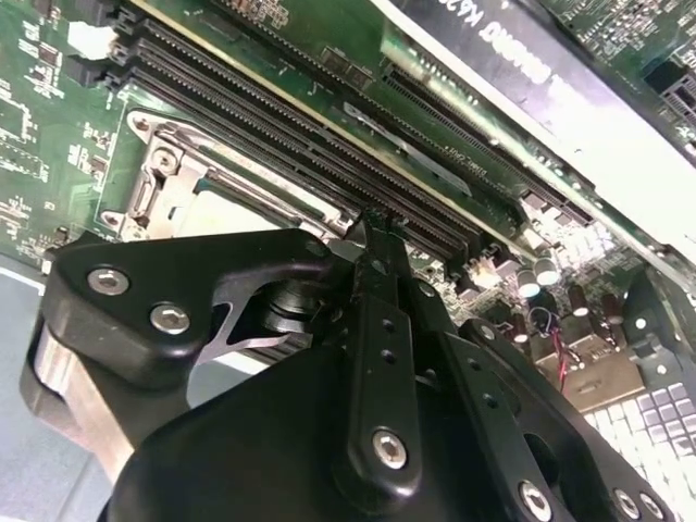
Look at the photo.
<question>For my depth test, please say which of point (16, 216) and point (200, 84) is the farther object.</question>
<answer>point (16, 216)</answer>
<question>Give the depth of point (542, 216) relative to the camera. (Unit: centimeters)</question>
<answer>16.0</answer>
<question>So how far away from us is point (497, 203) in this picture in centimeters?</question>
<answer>14.6</answer>
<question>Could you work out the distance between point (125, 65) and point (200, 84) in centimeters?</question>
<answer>2.2</answer>
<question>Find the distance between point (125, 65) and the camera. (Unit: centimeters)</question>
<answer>12.8</answer>
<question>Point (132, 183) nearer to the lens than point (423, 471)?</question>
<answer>no</answer>
